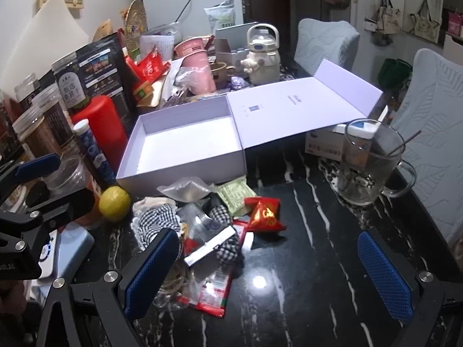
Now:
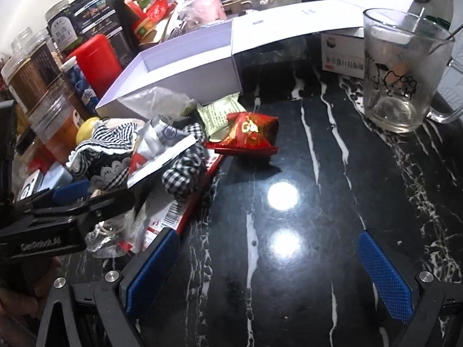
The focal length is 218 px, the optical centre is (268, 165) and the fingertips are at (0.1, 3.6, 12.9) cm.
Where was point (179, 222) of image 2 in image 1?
[227, 280]
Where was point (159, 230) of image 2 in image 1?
[211, 286]
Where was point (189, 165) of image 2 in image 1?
[233, 244]
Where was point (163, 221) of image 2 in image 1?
[214, 280]
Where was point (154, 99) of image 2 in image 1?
[190, 191]
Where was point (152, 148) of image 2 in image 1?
[202, 236]
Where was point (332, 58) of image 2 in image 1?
[313, 145]
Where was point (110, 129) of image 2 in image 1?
[155, 212]
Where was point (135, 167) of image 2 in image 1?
[190, 249]
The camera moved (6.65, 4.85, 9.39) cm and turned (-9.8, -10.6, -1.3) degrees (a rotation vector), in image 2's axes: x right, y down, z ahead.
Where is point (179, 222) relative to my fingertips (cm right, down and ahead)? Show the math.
Same point in image 1: (227, 280)
Lens distortion: large, but it has little effect on this depth
With the camera's turn undone = (227, 280) rotated by (9.8, 10.6, 1.3) degrees = (267, 234)
Shift in x = 267 - 179 = 88 px
Pixels from centre = 267 - 268 = -1 px
Depth = (focal length × move right - pixels from centre × move ahead) / shift = (218 × 6.65 - (-1) × 9.39) / 88 = (1449.7 - (-9.39)) / 88 = 1459.09 / 88 = 16.6 cm
Right of the camera ≈ -7.4 cm
Down from the camera ≈ 4.8 cm
From the fingertips = (right, down, depth) - fingertips = (-7.4, 4.8, 16.6) - (0.1, 3.6, 12.9) = (-7.5, 1.2, 3.7) cm
Would closing now pinch that exact spot? no
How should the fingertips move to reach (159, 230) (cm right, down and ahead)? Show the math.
Same point in image 1: (211, 286)
Lens distortion: large, but it has little effect on this depth
With the camera's turn undone = (211, 286) rotated by (9.8, 10.6, 1.3) degrees = (253, 238)
Shift in x = 253 - 159 = 94 px
Pixels from centre = 253 - 268 = -15 px
Depth = (focal length × move right - pixels from centre × move ahead) / shift = (218 × 6.65 - (-15) × 9.39) / 94 = (1449.7 - (-140.85)) / 94 = 1590.55 / 94 = 16.9 cm
Right of the camera ≈ -9.7 cm
Down from the camera ≈ 5.8 cm
From the fingertips = (right, down, depth) - fingertips = (-9.7, 5.8, 16.9) - (0.1, 3.6, 12.9) = (-9.8, 2.2, 4.0) cm
Would closing now pinch that exact spot? no
